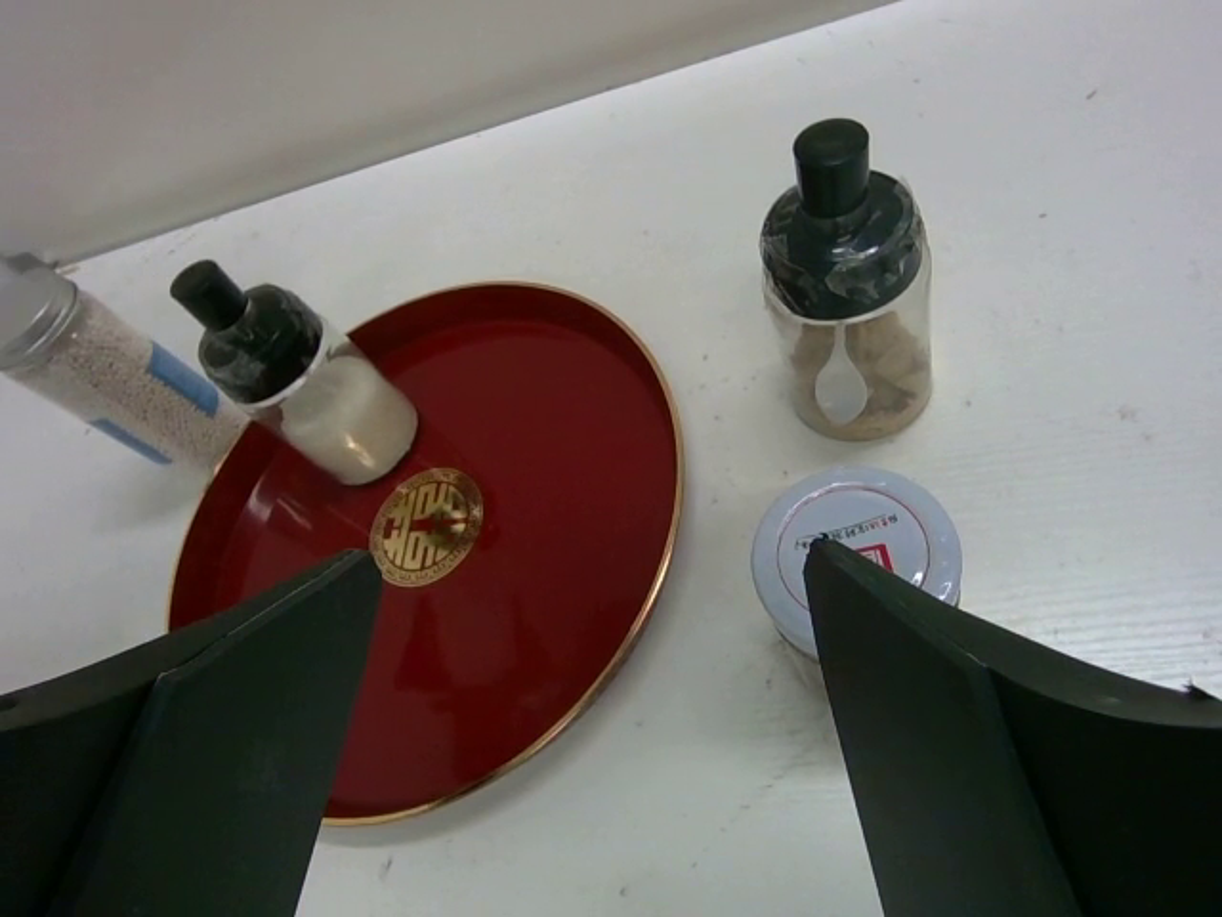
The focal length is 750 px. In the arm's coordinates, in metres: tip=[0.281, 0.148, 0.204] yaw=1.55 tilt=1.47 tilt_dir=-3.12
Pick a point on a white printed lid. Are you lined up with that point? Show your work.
White printed lid: at (865, 505)
Where the gripper would land if lowered straight down: (772, 758)
Offset right in the image ≈ 0.054 m
Offset up in the image ≈ 0.050 m
Image right, in the arm's axes = (cos(yaw), sin(yaw)) = (cos(1.55), sin(1.55)) = (0.021, 1.000)
Image up, in the arm's axes = (-sin(yaw), cos(yaw)) = (-1.000, 0.021)
Move = offset right × image right + offset up × image up = 0.054 × (0.021, 1.000) + 0.050 × (-1.000, 0.021) = (-0.049, 0.055) m
New position = tip + move = (0.281, 0.148) + (-0.049, 0.055) = (0.232, 0.203) m
Length of the move = √((-0.049)² + 0.055²) = 0.074 m
Lined up (within 0.02 m)? 0.074 ≥ 0.02, so no
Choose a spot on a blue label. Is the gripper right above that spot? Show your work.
Blue label: at (182, 379)
Where the gripper would land if lowered straight down: (772, 758)
Offset right in the image ≈ -0.307 m
Offset up in the image ≈ 0.223 m
Image right, in the arm's axes = (cos(yaw), sin(yaw)) = (cos(1.55), sin(1.55)) = (0.021, 1.000)
Image up, in the arm's axes = (-sin(yaw), cos(yaw)) = (-1.000, 0.021)
Move = offset right × image right + offset up × image up = -0.307 × (0.021, 1.000) + 0.223 × (-1.000, 0.021) = (-0.229, -0.302) m
New position = tip + move = (0.281, 0.148) + (-0.229, -0.302) = (0.052, -0.154) m
Length of the move = √((-0.229)² + (-0.302)²) = 0.379 m
Lined up (within 0.02 m)? 0.379 ≥ 0.02, so no
